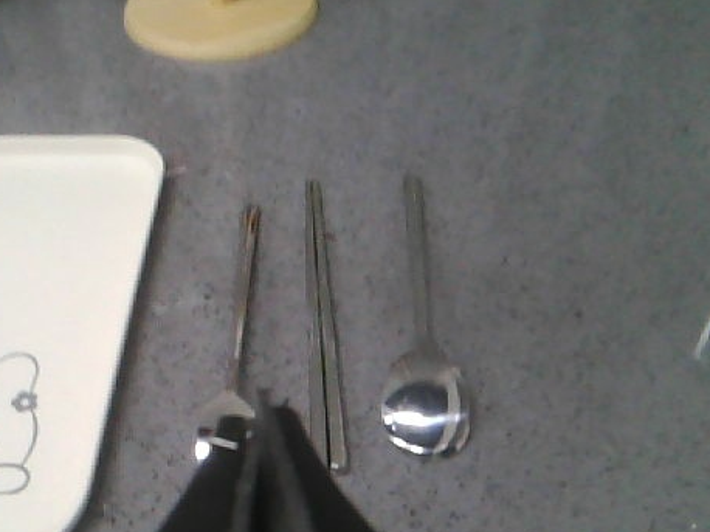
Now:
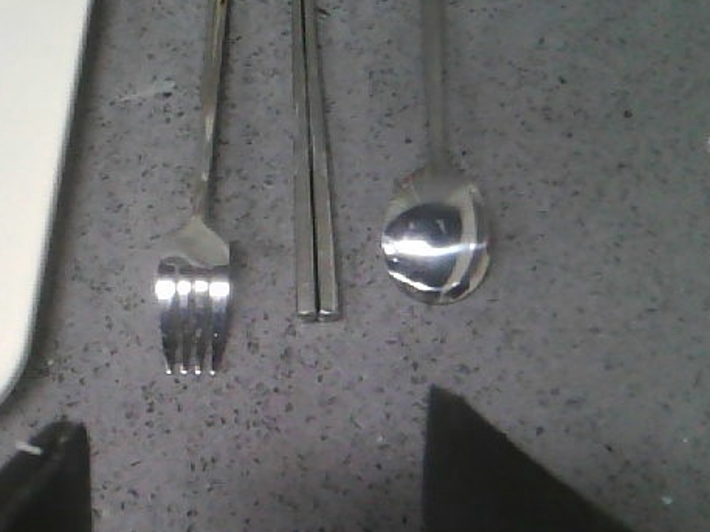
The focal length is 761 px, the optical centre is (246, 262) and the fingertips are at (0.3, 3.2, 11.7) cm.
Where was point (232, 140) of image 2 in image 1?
[258, 331]
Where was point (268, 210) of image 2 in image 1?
[288, 385]
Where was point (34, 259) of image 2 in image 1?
[97, 422]
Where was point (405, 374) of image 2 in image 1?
[404, 519]
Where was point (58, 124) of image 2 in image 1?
[120, 317]
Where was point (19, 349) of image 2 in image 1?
[81, 494]
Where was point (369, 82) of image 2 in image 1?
[368, 288]
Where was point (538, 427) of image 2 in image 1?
out of view
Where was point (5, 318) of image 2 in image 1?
[70, 470]
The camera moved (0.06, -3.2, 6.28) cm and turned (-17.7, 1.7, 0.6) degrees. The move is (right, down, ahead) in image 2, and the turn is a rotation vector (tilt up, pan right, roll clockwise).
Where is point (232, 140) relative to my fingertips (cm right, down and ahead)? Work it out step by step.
Same point in image 1: (258, 331)
Lens distortion: small
With the camera's turn undone = (258, 331) rotated by (17.7, -1.7, -0.6) degrees = (235, 93)
Parallax in y = 93 − 140 = -47 px
Pixels from centre = 93 − 262 = -169 px
Depth = (focal length × move down − pixels from centre × move ahead) ÷ parallax = (761 × (-3.2) − (-169) × 6.28) ÷ (-47) = (-2435.2 − (-1061.32)) ÷ (-47) = -1373.88 ÷ (-47) = 29.2 cm
Right of the camera = (x − centre x) × depth ÷ focal length = (232 − 246) × 29.2 ÷ 761 = -0.5 cm
Down from the camera = (y − centre y) × depth ÷ focal length = (140 − 262) × 29.2 ÷ 761 = -4.7 cm
Offset = (right, down, depth) − fingertips = (-0.5, -4.7, 29.2) − (0.3, 3.2, 11.7) = (-0.8, -7.9, 17.5) cm
Between the fingers? no
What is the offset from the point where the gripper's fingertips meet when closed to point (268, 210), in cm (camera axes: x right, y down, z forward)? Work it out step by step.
Same point in image 1: (288, 385)
Lens distortion: small
With the camera's turn undone = (288, 385) rotated by (17.7, -1.7, -0.6) degrees = (265, 148)
Parallax in y = 148 − 210 = -62 px
Pixels from centre = 148 − 262 = -114 px
Depth = (focal length × move down − pixels from centre × move ahead) ÷ parallax = (761 × (-3.2) − (-114) × 6.28) ÷ (-62) = (-2435.2 − (-715.92)) ÷ (-62) = -1719.28 ÷ (-62) = 27.7 cm
Right of the camera = (x − centre x) × depth ÷ focal length = (268 − 246) × 27.7 ÷ 761 = 0.8 cm
Down from the camera = (y − centre y) × depth ÷ focal length = (210 − 262) × 27.7 ÷ 761 = -1.9 cm
Offset = (right, down, depth) − fingertips = (0.8, -1.9, 27.7) − (0.3, 3.2, 11.7) = (0.5, -5.1, 16.0) cm
Between the fingers? no
